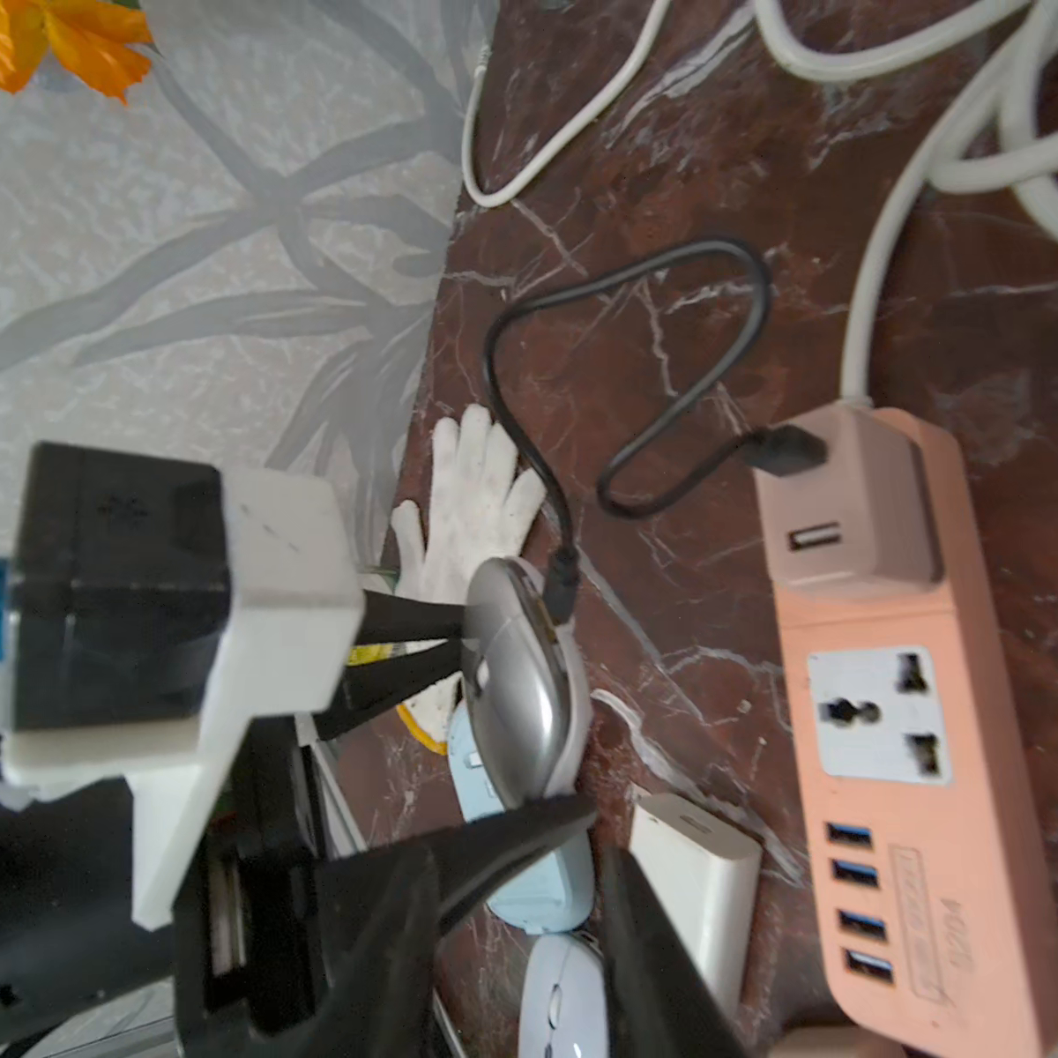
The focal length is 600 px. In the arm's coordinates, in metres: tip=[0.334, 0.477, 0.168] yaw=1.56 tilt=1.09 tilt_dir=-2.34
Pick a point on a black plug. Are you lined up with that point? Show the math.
Black plug: pixel (783, 450)
Where the gripper would land if lowered straight down: (878, 784)
Error right in the image ~ 0.010 m, ignoring height (the point only appears left of the landing spot because of the viewpoint)
Error up in the image ~ 0.077 m
Image right, in the arm's axes = (cos(yaw), sin(yaw)) = (cos(1.56), sin(1.56)) = (0.011, 1.000)
Image up, in the arm's axes = (-sin(yaw), cos(yaw)) = (-1.000, 0.011)
Move = error right * image right + error up * image up = 0.010 * (0.011, 1.000) + 0.077 * (-1.000, 0.011) = (-0.077, 0.011) m
Goal = tip + move = (0.334, 0.477) + (-0.077, 0.011) = (0.257, 0.488) m
Distance to move = sqrt((-0.077)**2 + 0.011**2) = 0.078 m
Lined up (within 0.02 m)? 0.078 >= 0.02, so no
